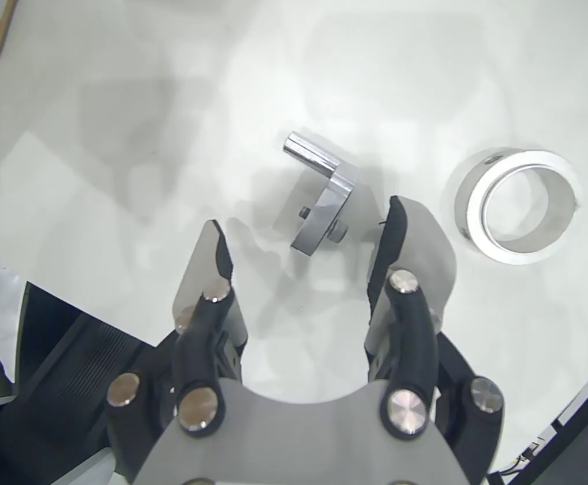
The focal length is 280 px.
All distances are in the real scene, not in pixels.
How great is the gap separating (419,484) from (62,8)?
0.747 feet

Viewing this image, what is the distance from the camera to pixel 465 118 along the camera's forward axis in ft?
0.35

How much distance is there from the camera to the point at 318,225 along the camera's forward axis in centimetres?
12.1

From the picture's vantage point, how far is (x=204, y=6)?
0.11m

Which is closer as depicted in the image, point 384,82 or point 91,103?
point 384,82

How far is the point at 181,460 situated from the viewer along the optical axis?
0.06 metres

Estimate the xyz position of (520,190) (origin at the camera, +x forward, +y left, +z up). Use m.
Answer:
(0.110, -0.101, 0.023)

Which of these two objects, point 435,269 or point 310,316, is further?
point 310,316

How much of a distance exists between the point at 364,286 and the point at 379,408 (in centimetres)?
8.3

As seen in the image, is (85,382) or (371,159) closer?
(371,159)

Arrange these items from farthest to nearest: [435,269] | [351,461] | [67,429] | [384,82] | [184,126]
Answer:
[67,429] > [184,126] > [384,82] > [435,269] > [351,461]

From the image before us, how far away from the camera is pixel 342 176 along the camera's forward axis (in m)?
0.12

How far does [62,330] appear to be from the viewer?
53.1 cm

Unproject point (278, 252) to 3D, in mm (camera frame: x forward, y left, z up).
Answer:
(143, 9, -5)

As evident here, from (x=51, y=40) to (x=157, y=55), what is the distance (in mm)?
64

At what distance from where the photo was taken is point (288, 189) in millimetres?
132

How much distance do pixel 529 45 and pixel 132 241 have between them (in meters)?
0.21

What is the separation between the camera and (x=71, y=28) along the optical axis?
126 mm

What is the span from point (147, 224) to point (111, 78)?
0.07 m

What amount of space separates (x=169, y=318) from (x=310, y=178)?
0.385 feet

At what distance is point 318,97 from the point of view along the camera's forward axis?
0.12 meters

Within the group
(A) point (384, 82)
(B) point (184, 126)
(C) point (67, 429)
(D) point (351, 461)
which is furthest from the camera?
(C) point (67, 429)

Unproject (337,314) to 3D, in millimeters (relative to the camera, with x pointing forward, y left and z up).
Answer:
(148, -22, -38)
